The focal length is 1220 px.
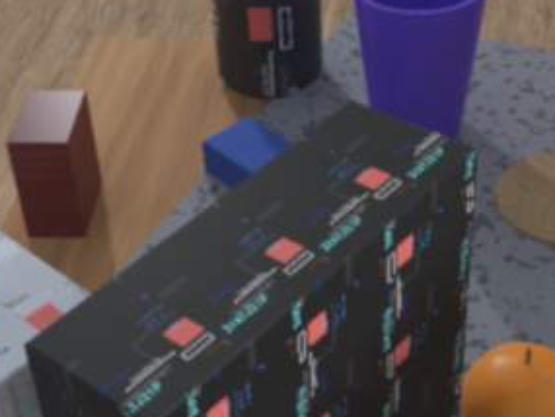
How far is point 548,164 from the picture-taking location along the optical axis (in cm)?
82.6

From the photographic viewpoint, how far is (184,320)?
401 millimetres

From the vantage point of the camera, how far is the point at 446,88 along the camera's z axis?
0.819 metres

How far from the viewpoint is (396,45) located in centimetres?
79.4

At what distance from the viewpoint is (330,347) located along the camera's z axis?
435 mm

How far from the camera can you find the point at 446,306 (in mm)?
502

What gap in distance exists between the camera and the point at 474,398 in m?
0.613

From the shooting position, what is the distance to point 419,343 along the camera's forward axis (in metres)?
0.495
